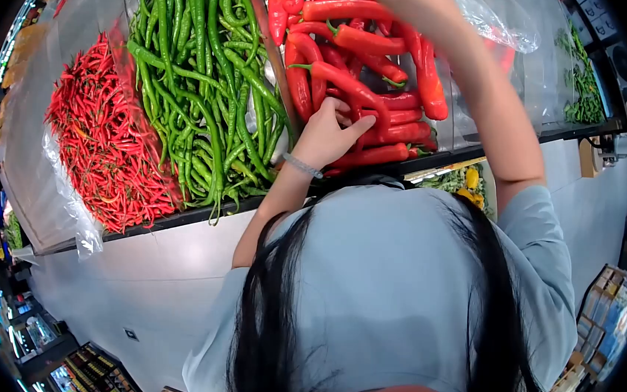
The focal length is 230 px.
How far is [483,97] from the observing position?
164 millimetres

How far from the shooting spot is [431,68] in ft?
0.985

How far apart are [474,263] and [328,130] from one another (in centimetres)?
23.6

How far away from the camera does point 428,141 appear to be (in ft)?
1.374

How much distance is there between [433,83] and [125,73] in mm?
608

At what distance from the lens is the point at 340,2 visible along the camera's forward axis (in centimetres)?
25.4

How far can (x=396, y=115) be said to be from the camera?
36.3cm

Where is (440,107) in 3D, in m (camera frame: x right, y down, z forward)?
(0.216, -0.150, 0.322)

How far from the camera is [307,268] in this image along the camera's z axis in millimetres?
192

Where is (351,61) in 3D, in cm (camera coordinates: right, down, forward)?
(6.7, -23.7, 34.8)

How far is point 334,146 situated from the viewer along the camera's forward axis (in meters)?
0.295

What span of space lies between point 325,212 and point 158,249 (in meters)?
1.886

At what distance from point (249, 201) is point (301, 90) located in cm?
23.1

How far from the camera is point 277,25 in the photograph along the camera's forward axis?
29.3 cm

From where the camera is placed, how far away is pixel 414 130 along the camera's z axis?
37.8 cm

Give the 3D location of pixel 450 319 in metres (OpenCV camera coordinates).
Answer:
(0.101, 0.091, 0.127)
